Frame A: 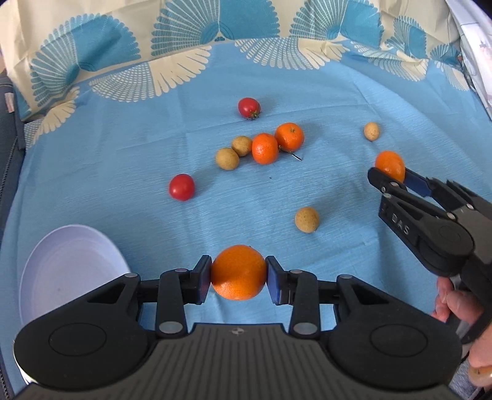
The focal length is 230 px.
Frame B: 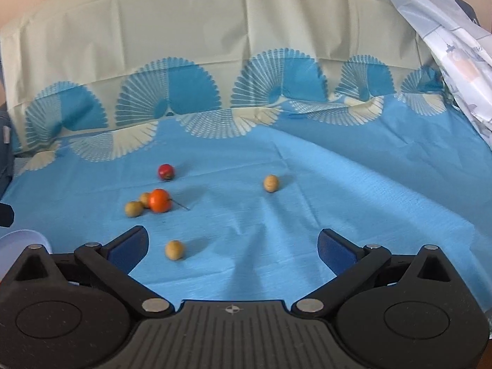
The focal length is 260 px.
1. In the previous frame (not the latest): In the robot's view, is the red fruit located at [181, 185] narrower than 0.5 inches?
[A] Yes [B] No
B
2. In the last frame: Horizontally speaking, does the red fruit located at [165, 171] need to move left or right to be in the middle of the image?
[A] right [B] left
A
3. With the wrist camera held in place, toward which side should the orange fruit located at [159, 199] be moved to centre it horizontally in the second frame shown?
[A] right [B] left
A
